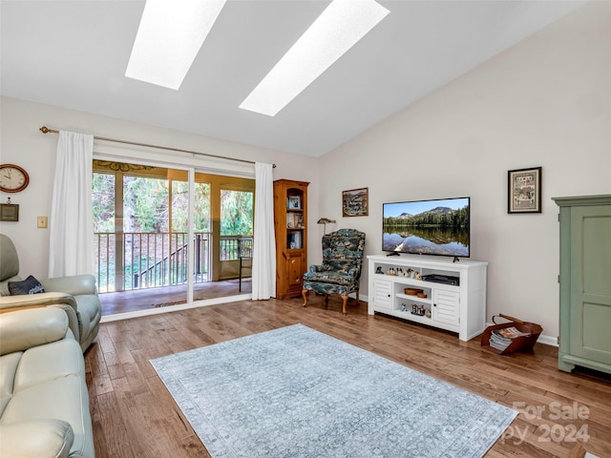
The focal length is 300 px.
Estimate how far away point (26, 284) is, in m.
2.465
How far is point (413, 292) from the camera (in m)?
3.627
